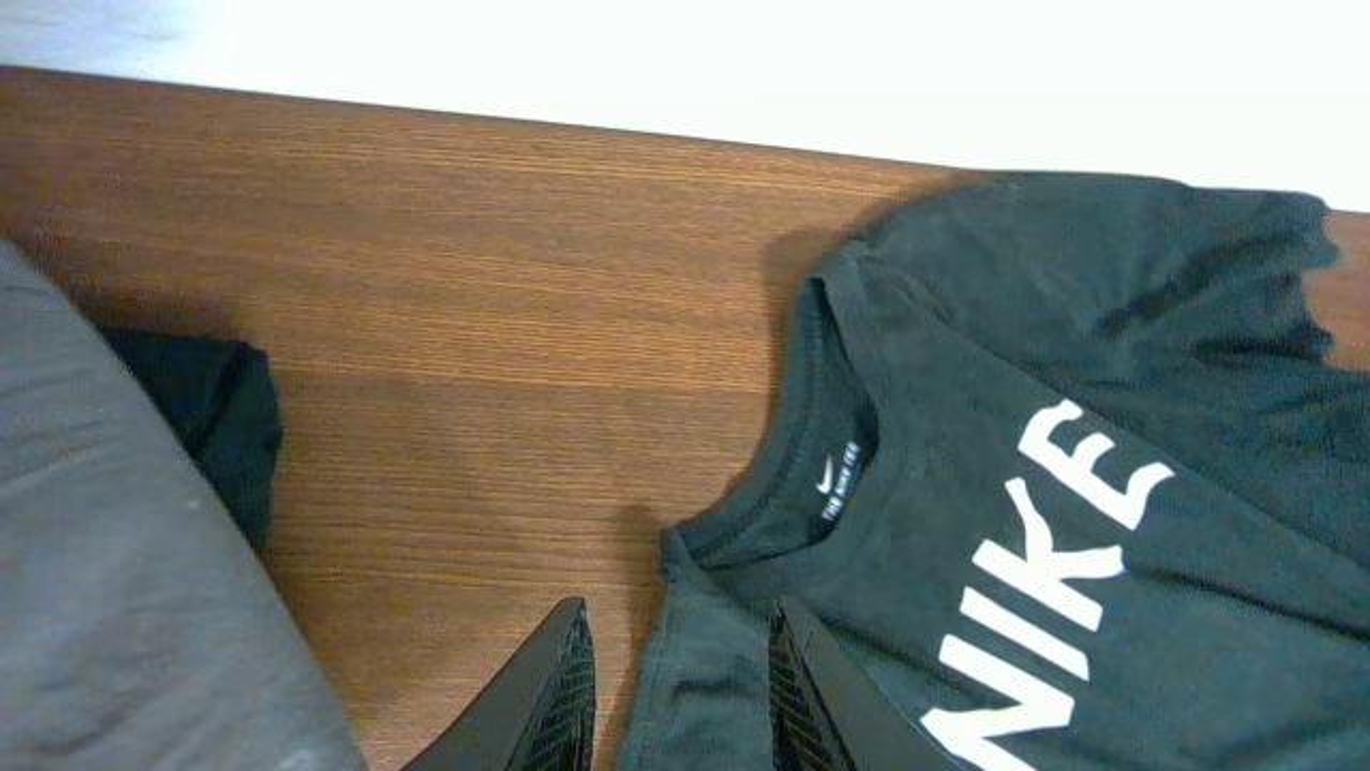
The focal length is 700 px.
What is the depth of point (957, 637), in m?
0.377
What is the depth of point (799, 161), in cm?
41.1
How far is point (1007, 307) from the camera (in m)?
0.412
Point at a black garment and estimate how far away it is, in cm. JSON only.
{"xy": [202, 375], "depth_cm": 29.5}
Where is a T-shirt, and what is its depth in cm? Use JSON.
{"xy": [1054, 493], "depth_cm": 39.9}
